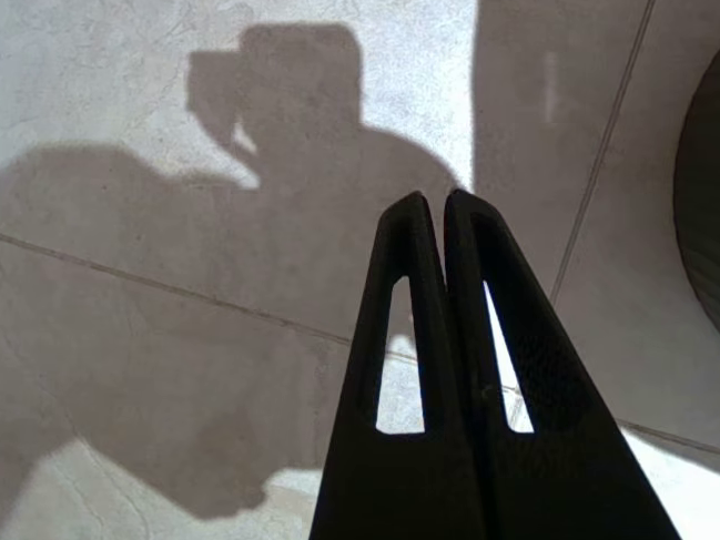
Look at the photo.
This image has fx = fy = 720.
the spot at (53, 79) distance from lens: 31.2 cm
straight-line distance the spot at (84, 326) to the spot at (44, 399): 4.2 cm
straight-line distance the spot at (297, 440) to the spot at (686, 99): 22.4 cm
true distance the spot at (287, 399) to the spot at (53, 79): 17.5 cm
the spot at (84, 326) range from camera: 33.2 cm
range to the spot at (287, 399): 33.0 cm
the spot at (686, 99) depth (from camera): 29.0 cm
